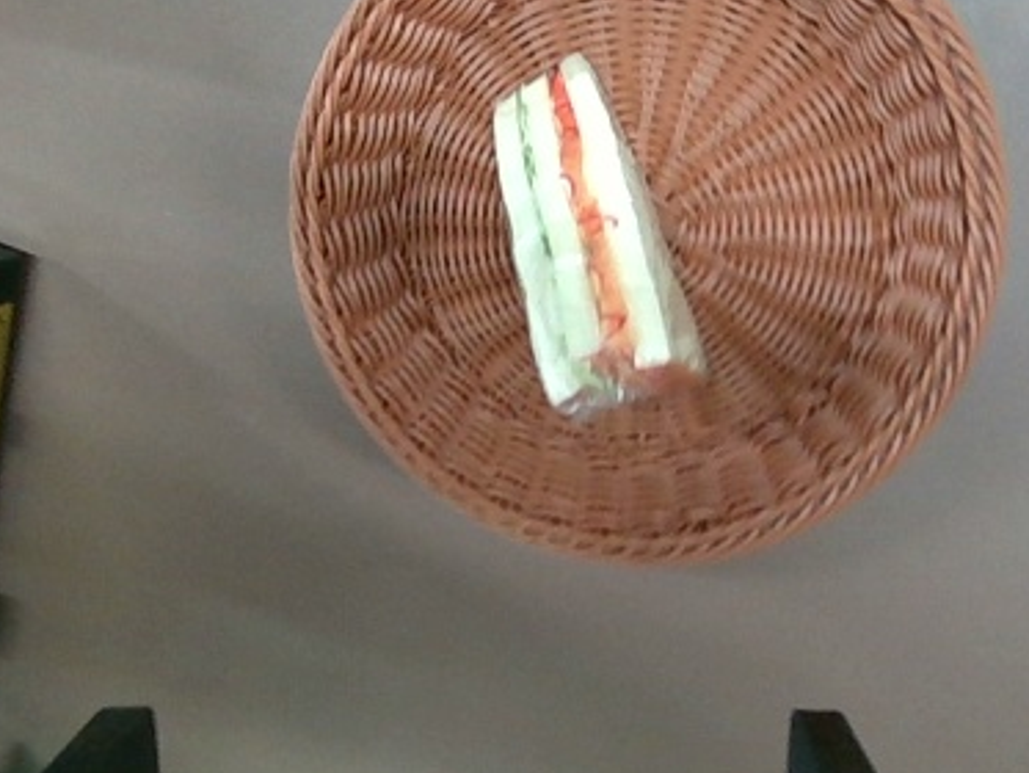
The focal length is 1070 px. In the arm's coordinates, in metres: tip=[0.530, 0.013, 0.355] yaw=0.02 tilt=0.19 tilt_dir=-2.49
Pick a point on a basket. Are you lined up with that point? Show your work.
Basket: at (804, 9)
Where the gripper would land: (622, 354)
Gap right in the image ~ 0.064 m
Gap up in the image ~ 0.121 m
Image right, in the arm's axes = (cos(yaw), sin(yaw)) = (cos(0.02), sin(0.02)) = (1.000, 0.020)
Image up, in the arm's axes = (-sin(yaw), cos(yaw)) = (-0.020, 1.000)
Move = gap right * image right + gap up * image up = 0.064 * (1.000, 0.020) + 0.121 * (-0.020, 1.000) = (0.062, 0.122) m
New position = tip + move = (0.530, 0.013) + (0.062, 0.122) = (0.592, 0.135) m
Distance to move = sqrt(0.062**2 + 0.122**2) = 0.137 m
Lined up (within 0.02 m)? 0.137 >= 0.02, so no
